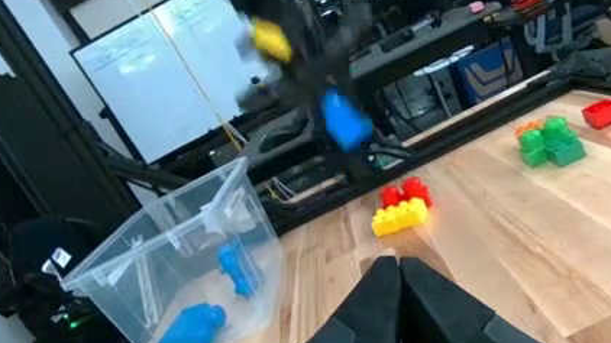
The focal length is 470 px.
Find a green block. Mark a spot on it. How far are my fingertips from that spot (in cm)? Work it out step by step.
Where the fingertips would meet: pixel (403, 274), depth ≈ 10.9 cm
Green block: pixel (566, 151), depth ≈ 53.1 cm
Forward = object depth - fingertip depth = 53.1 - 10.9 = 42.2 cm
Right of the fingertips ≈ 22.6 cm
Down from the fingertips ≈ -6.8 cm
Distance = √(forward² + right² + down²) = √(42.2² + 22.6² + (-6.8)²) = 48.4 cm
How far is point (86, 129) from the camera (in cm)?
73.1
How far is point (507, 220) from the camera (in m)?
0.486
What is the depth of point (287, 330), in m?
0.489
